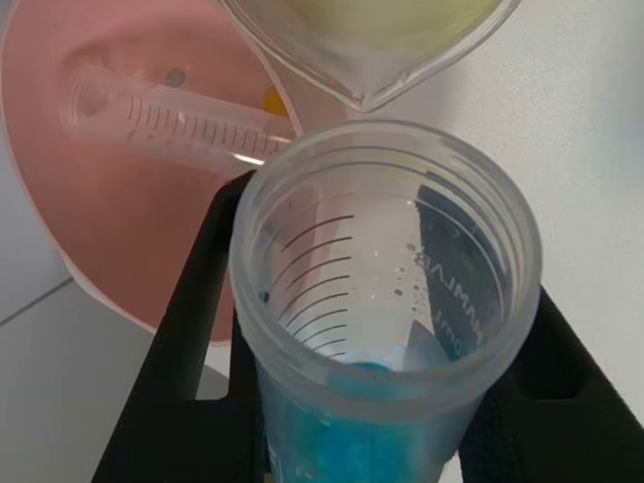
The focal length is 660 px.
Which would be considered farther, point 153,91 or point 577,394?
point 153,91

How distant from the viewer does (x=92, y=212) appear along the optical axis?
0.289 metres

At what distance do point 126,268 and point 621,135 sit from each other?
202 mm

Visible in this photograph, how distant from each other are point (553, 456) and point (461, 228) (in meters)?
0.041

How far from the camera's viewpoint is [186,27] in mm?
266

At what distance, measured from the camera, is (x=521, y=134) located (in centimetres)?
24.7

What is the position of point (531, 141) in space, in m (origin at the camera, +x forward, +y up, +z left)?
(0.246, 0.037, -0.077)

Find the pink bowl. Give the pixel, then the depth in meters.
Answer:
(104,194), 0.293 meters

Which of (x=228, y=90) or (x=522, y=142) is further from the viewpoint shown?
(x=228, y=90)

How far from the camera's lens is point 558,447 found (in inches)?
2.91

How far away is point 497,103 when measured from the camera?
0.808 ft

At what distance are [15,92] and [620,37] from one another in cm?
22.3

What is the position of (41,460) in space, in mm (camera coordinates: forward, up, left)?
(490, -164, 212)

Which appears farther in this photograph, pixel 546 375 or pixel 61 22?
pixel 61 22

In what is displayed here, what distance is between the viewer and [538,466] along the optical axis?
0.236 ft

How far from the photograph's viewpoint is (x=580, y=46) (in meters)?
0.223

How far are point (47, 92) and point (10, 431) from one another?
28.2 cm

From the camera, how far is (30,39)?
0.244m
